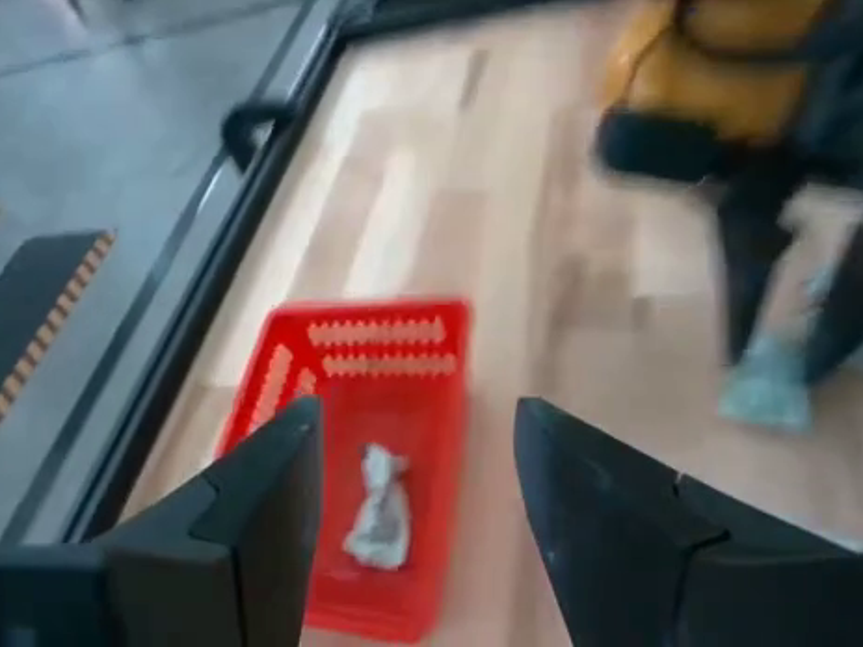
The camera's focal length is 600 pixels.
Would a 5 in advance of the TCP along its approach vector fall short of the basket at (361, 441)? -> yes
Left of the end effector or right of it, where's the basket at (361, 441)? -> left
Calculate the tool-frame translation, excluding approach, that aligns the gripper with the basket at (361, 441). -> 0.5 in to the left and 4.6 in down
